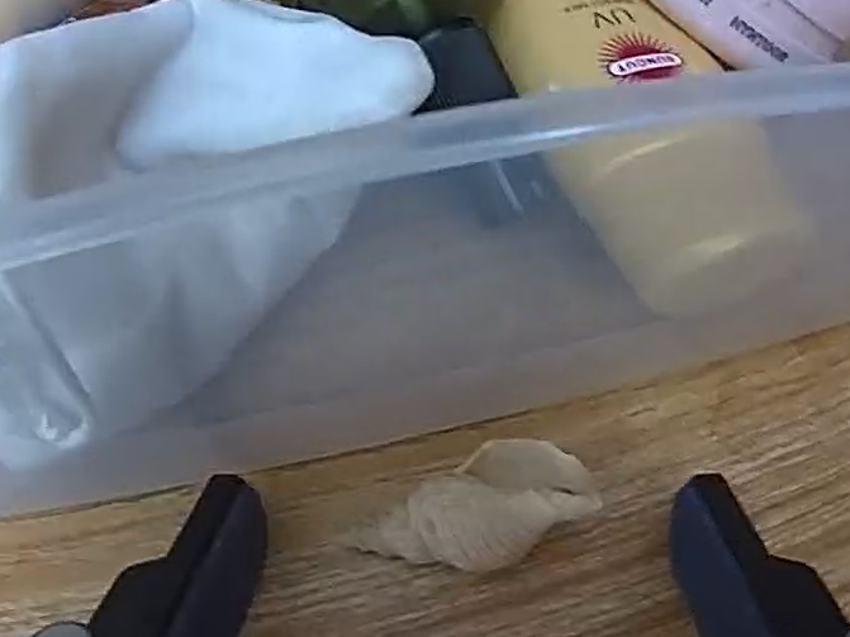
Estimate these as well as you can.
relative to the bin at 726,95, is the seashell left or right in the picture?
Left

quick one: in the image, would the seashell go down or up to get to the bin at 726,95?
Up

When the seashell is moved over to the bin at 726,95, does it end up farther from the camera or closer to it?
Closer

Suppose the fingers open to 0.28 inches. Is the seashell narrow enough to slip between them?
No

